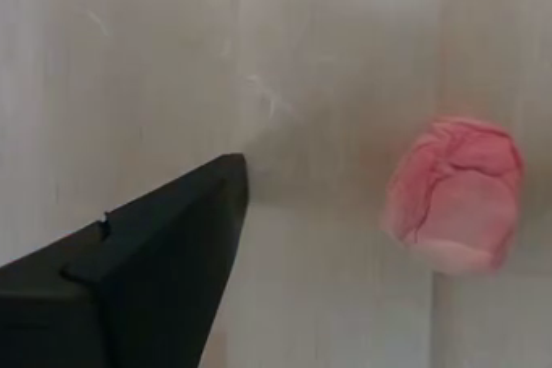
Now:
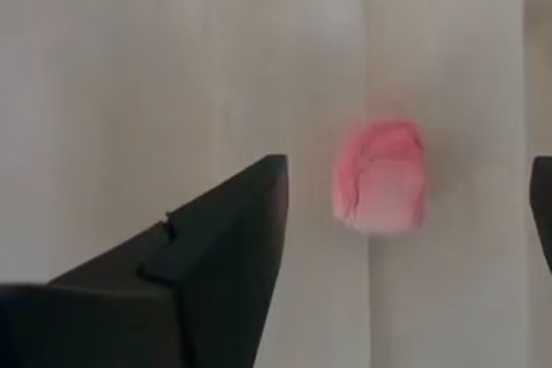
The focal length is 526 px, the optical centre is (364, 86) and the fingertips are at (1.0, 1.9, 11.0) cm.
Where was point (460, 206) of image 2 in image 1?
out of view
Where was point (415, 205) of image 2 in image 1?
[499, 236]
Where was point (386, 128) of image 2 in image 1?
[466, 132]
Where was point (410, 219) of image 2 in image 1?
[490, 253]
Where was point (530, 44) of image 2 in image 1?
out of view
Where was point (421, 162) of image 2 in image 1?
[512, 182]
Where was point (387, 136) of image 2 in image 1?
[469, 142]
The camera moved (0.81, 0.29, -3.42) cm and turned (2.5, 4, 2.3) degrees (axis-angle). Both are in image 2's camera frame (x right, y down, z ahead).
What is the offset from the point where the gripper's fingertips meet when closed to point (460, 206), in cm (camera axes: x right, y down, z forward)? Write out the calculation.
Match in image 1: out of view, so can't triangulate
Estimated depth ≈ 15.7 cm
Right of the camera = (x − centre x) × depth / focal length = (460 − 364) × 15.7 / 526 = 2.9 cm
Down from the camera = (y − centre y) × depth / focal length = (206 − 86) × 15.7 / 526 = 3.6 cm
From the fingertips = (right, down, depth) − fingertips = (2.9, 3.6, 15.7) − (1.0, 1.9, 11.0) = (1.9, 1.7, 4.7) cm
Would the fingertips close on that exact spot? no
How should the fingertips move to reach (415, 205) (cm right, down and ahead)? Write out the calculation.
Match in image 1: (499, 236)
Lens distortion: small
With the camera's turn undone = (499, 236) rotated by (-2.5, -4, -2.3) degrees = (468, 254)
Shift in x = 468 − 415 = 53 px
Pixels from centre = 468 − 364 = 104 px
Depth = (focal length × move right − pixels from centre × move ahead) / shift = (526 × 0.81 − 104 × (-3.42)) / 53 = (426.06 − (-355.68)) / 53 = 781.74 / 53 = 14.7 cm
Right of the camera = (x − centre x) × depth / focal length = (415 − 364) × 14.7 / 526 = 1.4 cm
Down from the camera = (y − centre y) × depth / focal length = (205 − 86) × 14.7 / 526 = 3.3 cm
From the fingertips = (right, down, depth) − fingertips = (1.4, 3.3, 14.7) − (1.0, 1.9, 11.0) = (0.4, 1.4, 3.7) cm
Would the fingertips close on that exact spot? no
